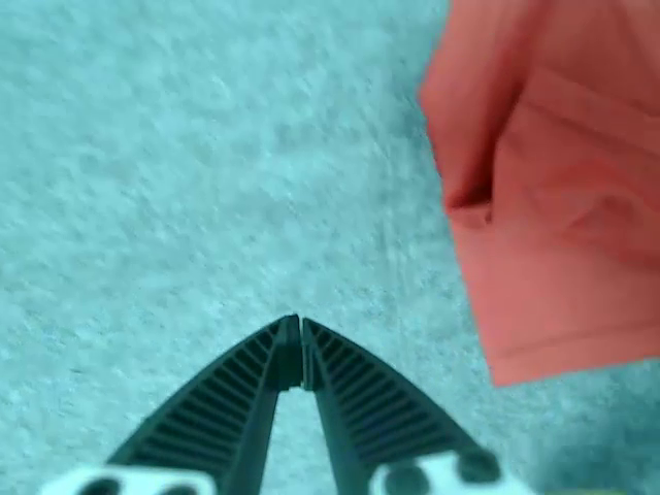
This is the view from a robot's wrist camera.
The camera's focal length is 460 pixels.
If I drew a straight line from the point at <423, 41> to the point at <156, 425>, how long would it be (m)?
0.235 m
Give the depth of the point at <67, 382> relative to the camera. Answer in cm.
31.9 cm
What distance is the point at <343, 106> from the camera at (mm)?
264 mm
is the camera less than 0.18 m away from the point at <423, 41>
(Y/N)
N
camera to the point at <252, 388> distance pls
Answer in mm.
102 mm
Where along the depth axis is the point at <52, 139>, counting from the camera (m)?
0.307 m
